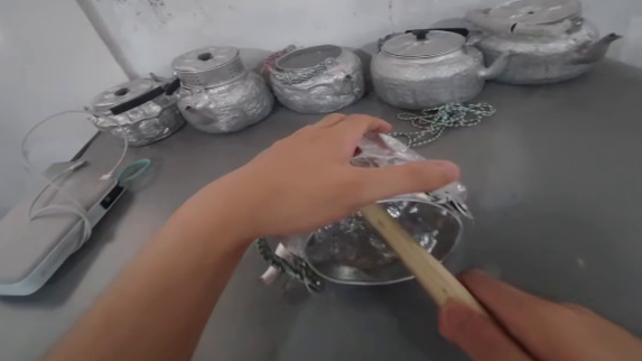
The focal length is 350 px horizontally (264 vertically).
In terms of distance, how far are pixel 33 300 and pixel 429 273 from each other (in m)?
0.377

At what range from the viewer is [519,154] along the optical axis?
38.3cm

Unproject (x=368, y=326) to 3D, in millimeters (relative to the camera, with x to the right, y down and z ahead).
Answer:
(30, 125, 298)

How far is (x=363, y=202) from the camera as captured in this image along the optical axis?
0.195 meters

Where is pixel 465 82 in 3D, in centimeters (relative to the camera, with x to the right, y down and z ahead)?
(18.1, -15.8, 42.5)

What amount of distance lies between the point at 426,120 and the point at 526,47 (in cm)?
16.9

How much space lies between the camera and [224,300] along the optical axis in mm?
336

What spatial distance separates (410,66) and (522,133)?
0.157m

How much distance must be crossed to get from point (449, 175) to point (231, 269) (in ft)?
0.440

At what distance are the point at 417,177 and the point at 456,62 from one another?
294 mm

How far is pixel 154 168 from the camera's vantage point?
504mm

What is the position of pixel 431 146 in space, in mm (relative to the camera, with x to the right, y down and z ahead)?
(126, -53, 418)

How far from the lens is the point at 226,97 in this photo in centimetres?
46.3

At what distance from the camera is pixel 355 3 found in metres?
0.470

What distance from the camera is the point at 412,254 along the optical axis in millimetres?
248

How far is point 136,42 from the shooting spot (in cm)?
51.7

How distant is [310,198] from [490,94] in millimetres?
407

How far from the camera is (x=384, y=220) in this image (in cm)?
26.7
